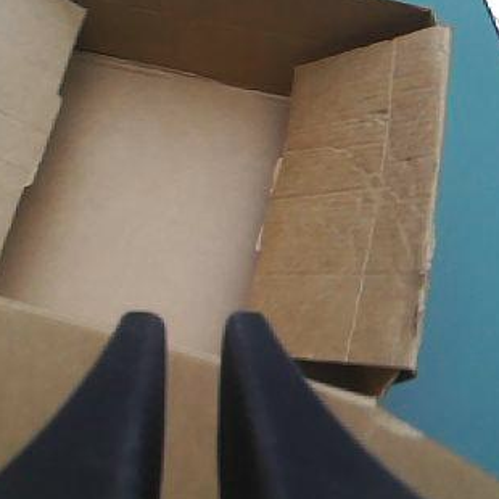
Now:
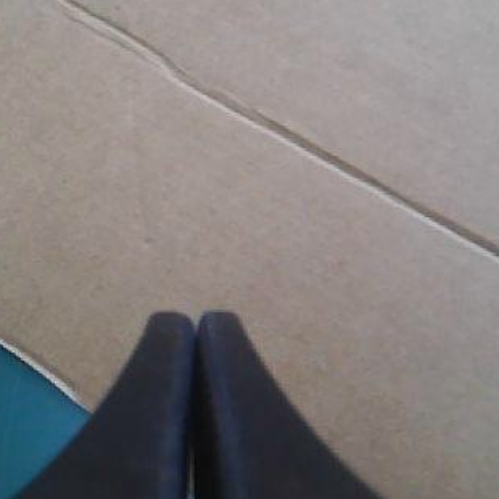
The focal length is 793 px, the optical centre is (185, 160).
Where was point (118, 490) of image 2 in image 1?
on the gripper
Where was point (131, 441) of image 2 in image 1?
on the gripper
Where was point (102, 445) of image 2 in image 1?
on the gripper
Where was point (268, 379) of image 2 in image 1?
on the gripper
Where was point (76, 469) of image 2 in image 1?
on the gripper
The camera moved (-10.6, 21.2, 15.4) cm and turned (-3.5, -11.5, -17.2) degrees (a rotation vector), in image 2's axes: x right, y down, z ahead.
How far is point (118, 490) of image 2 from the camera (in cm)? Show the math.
In image 1: it moves with the camera, so can't triangulate
Depth: about 7.3 cm
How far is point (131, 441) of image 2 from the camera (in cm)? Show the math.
In image 1: it moves with the camera, so can't triangulate
Depth: about 8.3 cm
